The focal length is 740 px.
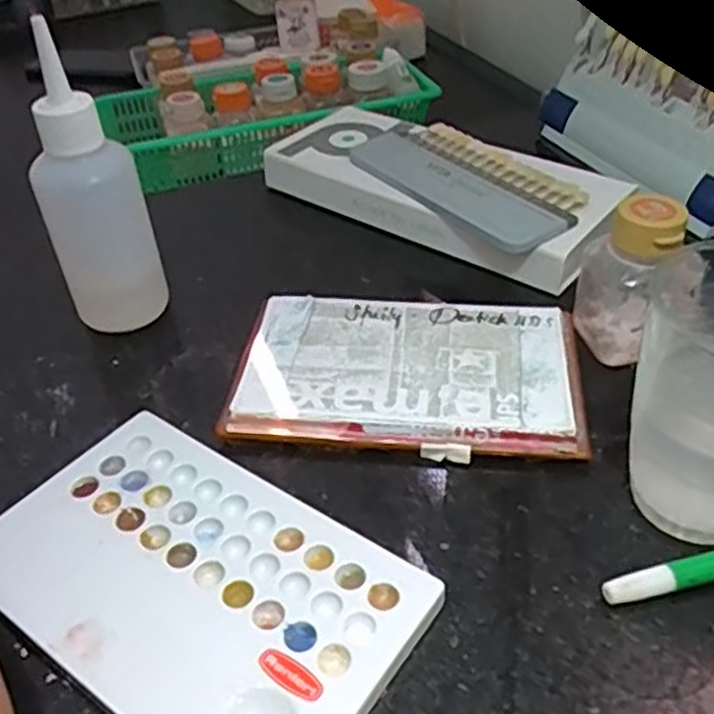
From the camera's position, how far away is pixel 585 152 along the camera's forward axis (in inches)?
19.93

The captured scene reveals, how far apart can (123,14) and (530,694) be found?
1.07 meters

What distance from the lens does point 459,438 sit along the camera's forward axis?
0.30 metres

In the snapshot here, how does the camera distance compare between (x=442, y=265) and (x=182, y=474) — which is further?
(x=442, y=265)

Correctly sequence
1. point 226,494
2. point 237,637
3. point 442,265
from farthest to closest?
point 442,265 → point 226,494 → point 237,637

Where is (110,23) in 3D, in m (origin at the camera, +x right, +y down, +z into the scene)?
(-0.343, -0.466, 1.037)

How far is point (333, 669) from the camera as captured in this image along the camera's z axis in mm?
230

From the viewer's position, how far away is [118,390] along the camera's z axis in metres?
0.35

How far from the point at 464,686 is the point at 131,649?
0.11m

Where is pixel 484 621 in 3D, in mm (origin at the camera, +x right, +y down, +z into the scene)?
(43, 89, 251)

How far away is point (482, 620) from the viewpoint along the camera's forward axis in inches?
9.88

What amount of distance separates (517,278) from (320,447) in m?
0.15

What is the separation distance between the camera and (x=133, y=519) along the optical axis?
27.8cm

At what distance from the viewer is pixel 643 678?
0.23 meters

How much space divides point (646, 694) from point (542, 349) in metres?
0.15

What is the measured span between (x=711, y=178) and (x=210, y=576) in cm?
34.6

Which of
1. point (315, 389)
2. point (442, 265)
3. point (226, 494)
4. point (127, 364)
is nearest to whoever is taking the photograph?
point (226, 494)

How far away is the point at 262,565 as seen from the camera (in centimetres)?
26.0

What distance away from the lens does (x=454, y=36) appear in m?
0.87

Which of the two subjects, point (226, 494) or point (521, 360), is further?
point (521, 360)

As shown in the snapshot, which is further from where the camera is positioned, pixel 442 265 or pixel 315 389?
pixel 442 265

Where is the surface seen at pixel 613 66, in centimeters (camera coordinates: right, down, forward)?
(16.8, -19.0, 48.5)

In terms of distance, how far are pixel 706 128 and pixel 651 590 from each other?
289 millimetres
